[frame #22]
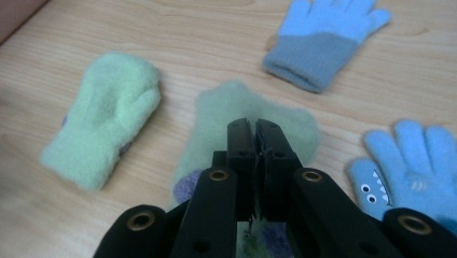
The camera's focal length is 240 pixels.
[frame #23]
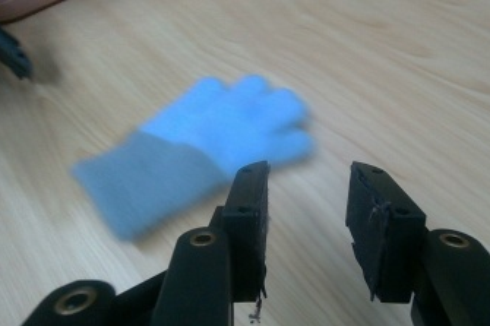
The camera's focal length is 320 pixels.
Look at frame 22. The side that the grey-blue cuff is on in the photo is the right.
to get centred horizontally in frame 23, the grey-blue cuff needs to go right.
